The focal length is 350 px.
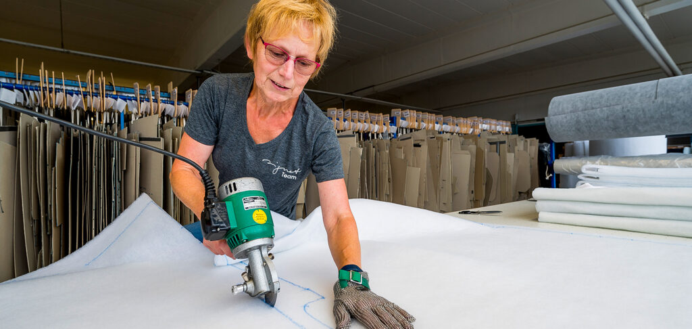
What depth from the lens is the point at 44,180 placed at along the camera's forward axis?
1.80m

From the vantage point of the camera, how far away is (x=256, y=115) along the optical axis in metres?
1.16

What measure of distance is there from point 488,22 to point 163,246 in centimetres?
540

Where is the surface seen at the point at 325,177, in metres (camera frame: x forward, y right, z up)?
(1.03, -0.06, -0.04)

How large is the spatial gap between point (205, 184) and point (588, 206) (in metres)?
1.08

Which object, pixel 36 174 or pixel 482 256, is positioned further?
pixel 36 174

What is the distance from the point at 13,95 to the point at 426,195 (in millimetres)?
3373

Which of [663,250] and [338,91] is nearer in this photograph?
[663,250]

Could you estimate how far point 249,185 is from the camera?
65 centimetres

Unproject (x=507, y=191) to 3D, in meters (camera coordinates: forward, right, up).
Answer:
(4.58, 2.13, -0.36)

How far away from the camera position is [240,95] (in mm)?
1146

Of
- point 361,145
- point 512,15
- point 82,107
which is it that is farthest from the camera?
point 512,15

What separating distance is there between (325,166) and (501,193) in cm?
411

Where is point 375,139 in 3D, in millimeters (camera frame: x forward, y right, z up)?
(3598, 306, 256)

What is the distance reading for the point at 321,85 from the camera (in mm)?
8461

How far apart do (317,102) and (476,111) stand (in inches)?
168

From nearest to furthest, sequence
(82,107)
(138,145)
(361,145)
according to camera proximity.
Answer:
(138,145)
(82,107)
(361,145)

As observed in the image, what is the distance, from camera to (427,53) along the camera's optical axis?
5922 millimetres

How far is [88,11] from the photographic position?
15.6ft

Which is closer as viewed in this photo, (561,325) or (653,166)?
(561,325)

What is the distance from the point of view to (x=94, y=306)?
1.92 feet

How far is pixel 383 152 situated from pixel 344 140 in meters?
0.64

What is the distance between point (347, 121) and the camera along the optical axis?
3.52 meters
